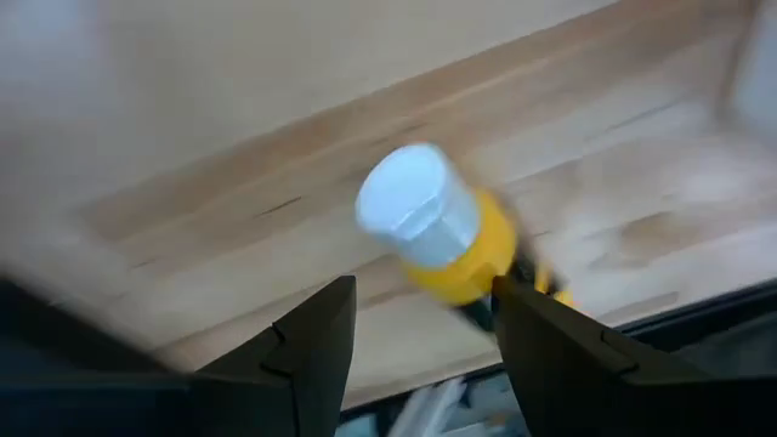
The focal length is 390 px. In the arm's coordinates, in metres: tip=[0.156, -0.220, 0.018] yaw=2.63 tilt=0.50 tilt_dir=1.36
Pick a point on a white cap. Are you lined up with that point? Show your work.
White cap: at (437, 231)
Going straight down, the gripper lands at: (426, 285)
Gap right in the image ≈ 0.003 m
Gap up in the image ≈ 0.018 m
Image right, in the arm's axes = (cos(yaw), sin(yaw)) = (cos(2.63), sin(2.63)) = (-0.872, 0.490)
Image up, in the arm's axes = (-sin(yaw), cos(yaw)) = (-0.490, -0.872)
Move = gap right × image right + gap up × image up = 0.003 × (-0.872, 0.490) + 0.018 × (-0.490, -0.872) = (-0.011, -0.014) m
Goal = tip + move = (0.156, -0.220) + (-0.011, -0.014) = (0.145, -0.234) m
Distance to move = √((-0.011)² + (-0.014)²) = 0.018 m
Lined up (within 0.02 m)? 0.018 < 0.02, so yes
